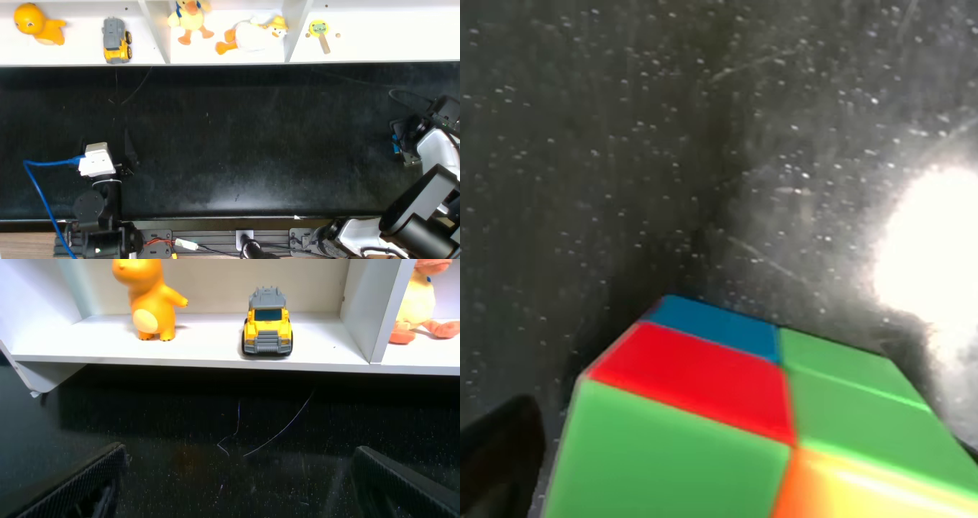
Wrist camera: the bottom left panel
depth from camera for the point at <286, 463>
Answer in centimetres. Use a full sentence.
In this image, the depth of the point at <286, 463> is roughly 27.0 cm.
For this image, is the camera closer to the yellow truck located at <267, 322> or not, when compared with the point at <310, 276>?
Yes.
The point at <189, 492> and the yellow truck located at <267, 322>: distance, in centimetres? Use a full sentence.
In the real scene, the point at <189, 492> and the yellow truck located at <267, 322> are separated by 20.8 cm, point to point.
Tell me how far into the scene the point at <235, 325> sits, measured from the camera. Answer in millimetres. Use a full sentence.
The distance between the lens and the point at <235, 325> is 404 mm.
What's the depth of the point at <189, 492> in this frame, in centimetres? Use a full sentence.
The point at <189, 492> lies at roughly 25.0 cm from the camera.
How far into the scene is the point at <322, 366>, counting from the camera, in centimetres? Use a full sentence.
The depth of the point at <322, 366> is 28.2 cm.
